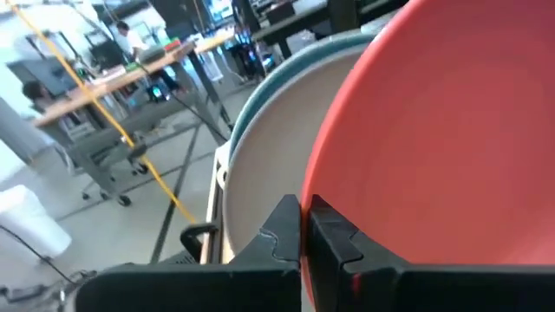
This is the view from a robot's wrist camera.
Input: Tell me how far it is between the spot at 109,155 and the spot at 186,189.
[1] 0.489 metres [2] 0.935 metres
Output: [2] 0.935 metres
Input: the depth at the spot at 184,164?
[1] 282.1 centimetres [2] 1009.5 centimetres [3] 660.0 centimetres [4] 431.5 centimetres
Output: [1] 282.1 centimetres
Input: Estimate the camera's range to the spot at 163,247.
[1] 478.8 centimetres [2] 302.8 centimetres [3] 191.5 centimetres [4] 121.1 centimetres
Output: [3] 191.5 centimetres
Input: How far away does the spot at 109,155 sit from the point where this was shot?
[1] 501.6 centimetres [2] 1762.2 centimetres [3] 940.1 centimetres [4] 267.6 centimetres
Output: [4] 267.6 centimetres
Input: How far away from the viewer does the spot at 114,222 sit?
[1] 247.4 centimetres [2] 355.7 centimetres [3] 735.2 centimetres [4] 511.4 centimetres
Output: [1] 247.4 centimetres
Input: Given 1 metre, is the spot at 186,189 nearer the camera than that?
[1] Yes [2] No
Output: [2] No
